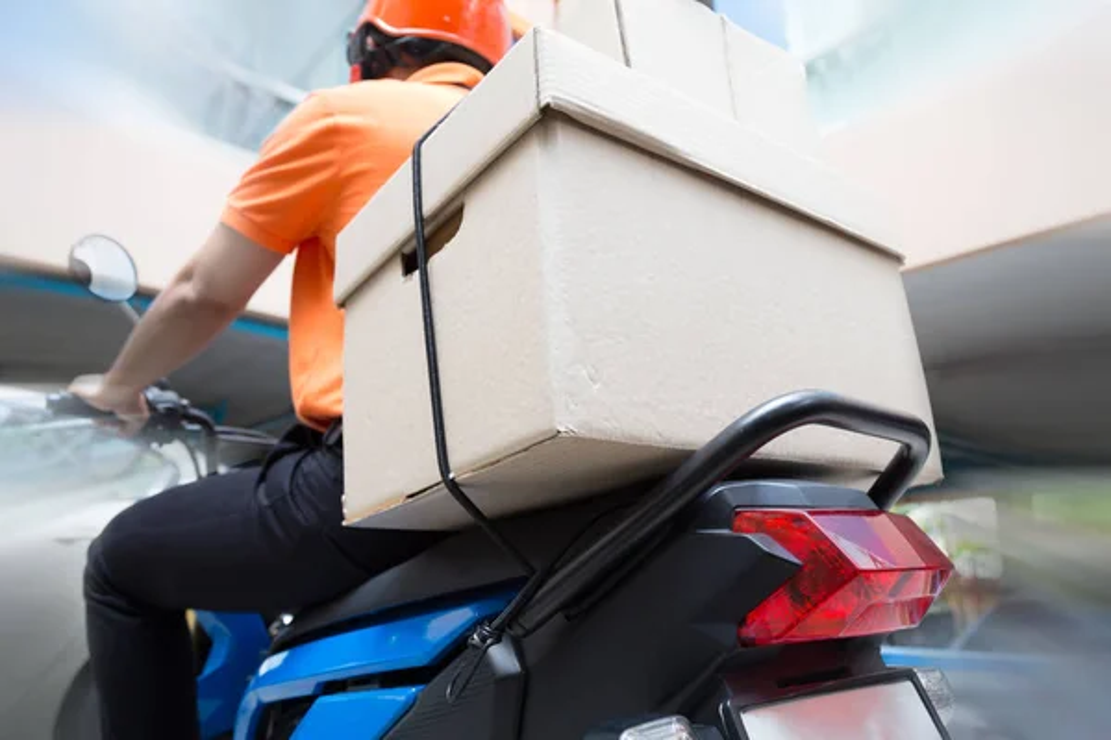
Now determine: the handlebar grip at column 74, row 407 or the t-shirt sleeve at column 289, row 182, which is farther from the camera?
the handlebar grip
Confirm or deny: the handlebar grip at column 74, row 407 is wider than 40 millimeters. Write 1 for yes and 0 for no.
0
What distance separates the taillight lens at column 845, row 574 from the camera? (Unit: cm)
65.6 centimeters
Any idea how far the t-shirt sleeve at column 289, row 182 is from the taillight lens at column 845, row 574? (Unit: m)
0.735 meters
